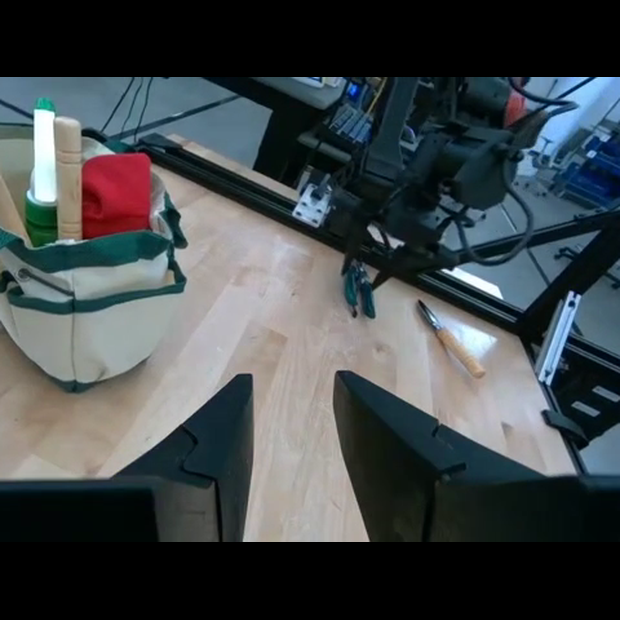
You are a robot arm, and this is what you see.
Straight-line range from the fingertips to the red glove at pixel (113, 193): 25 centimeters.
